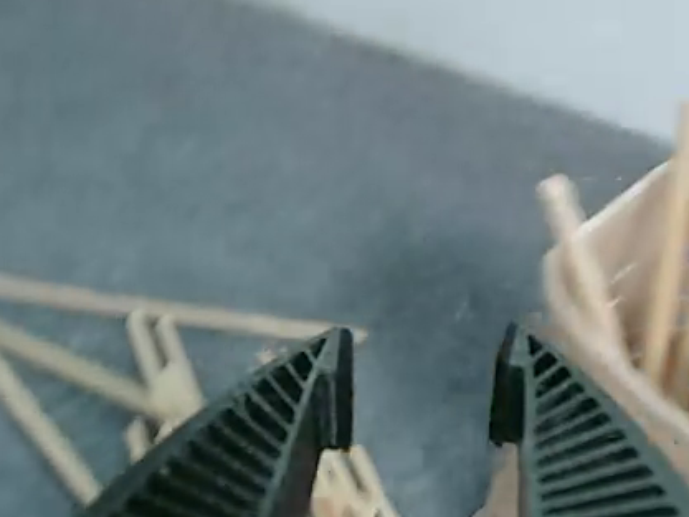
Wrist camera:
how far away is the spot at pixel (546, 151) from the camera in this shot
Report lengths in millimeters. Reply in plain English. Answer: The estimated depth of the spot at pixel (546, 151) from the camera is 434mm.
Quick sanity check: the spot at pixel (496, 334) more than 200mm out from the camera? Reply YES or NO. Answer: YES
How do the spot at pixel (367, 68) and the spot at pixel (217, 256) compare, which is closer to the camera? Reply in plain English. Answer: The spot at pixel (367, 68) and the spot at pixel (217, 256) differ in depth, and the closer of them is the spot at pixel (217, 256).
Report the depth value at the spot at pixel (665, 233). Report lengths in millimeters. Reply in plain English. Answer: The spot at pixel (665, 233) appears at a camera distance of 200mm.
Tell me the distance between the spot at pixel (217, 256) and the spot at pixel (496, 334). Report lengths in millimeters. Reply in plain English. Answer: In the real scene, the spot at pixel (217, 256) and the spot at pixel (496, 334) are separated by 139mm, point to point.
Along the viewing direction, how far away is the spot at pixel (498, 265)? Report lengths in millimeters. Reply in plain English. Answer: Seen from the camera, the spot at pixel (498, 265) lies at a depth of 371mm.
Next, the distance between the spot at pixel (665, 233) and the spot at pixel (463, 402). Report lengths in millimeters. Reply in plain English. Answer: Straight-line distance, the spot at pixel (665, 233) to the spot at pixel (463, 402): 140mm.
